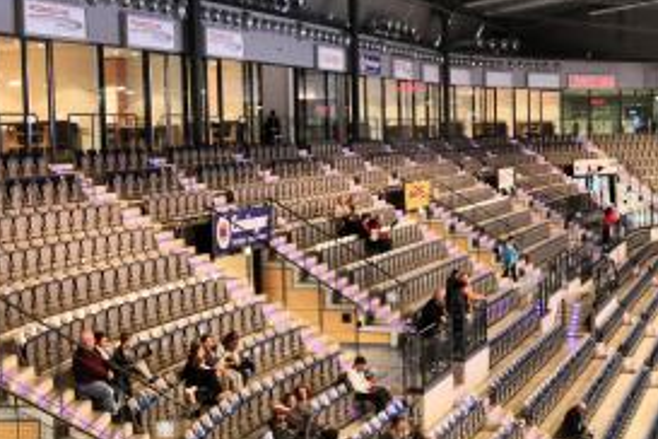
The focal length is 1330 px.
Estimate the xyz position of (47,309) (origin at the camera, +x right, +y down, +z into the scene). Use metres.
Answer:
(-2.72, 0.87, 12.77)

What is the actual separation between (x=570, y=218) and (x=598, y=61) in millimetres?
13177

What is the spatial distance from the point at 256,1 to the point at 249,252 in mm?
9689

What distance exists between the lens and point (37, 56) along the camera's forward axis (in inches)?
783

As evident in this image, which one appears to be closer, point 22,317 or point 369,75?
point 22,317

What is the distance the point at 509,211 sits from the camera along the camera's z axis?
2935 centimetres

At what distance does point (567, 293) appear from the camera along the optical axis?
22814 mm

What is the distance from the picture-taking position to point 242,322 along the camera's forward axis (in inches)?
597

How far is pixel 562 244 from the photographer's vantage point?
2876 centimetres

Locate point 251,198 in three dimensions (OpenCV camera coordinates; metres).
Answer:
(-1.16, -0.30, 19.95)

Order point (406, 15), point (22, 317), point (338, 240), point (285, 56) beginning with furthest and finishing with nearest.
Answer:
1. point (406, 15)
2. point (285, 56)
3. point (338, 240)
4. point (22, 317)

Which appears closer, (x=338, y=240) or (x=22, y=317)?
(x=22, y=317)

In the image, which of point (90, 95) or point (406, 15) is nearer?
point (90, 95)

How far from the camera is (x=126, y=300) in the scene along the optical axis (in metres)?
13.7

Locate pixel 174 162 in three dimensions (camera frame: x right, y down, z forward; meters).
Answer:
(-2.39, -0.88, 20.66)

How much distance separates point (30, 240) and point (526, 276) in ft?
34.7

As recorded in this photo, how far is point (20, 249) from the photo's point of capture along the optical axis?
44.1 feet

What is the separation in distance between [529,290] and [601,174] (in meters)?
19.6

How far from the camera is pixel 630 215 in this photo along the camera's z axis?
3488cm

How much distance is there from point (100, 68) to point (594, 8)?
23950 millimetres

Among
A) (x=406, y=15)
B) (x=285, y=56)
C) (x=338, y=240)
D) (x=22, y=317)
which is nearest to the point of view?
(x=22, y=317)

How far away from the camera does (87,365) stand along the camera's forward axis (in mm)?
11146

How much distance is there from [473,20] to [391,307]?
2372 cm
